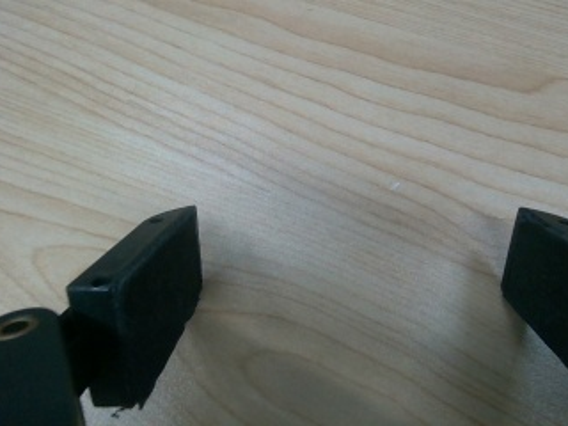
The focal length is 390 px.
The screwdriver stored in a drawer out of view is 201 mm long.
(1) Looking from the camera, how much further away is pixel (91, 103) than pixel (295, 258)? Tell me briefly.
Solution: Pixel (91, 103) is farther by 3.2 cm.
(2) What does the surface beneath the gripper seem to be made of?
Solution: Wood, or a wood-look laminate
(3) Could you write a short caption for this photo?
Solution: An open robot gripper hovers over a bare, light wood-grain surface.
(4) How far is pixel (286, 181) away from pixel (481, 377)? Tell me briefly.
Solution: Roughly 7.5 cm in a straight line.
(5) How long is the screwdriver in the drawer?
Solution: 201 mm
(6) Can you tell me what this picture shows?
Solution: It shows two black gripper fingers, one at the left and one at the right edge, above a pale surface with wavy grain lines and nothing but a tiny light speck between them.
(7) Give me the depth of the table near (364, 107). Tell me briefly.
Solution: The table near (364, 107) sits about 13.1 cm away.
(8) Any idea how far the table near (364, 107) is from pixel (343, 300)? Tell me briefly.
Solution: Somewhere around 6.8 cm.
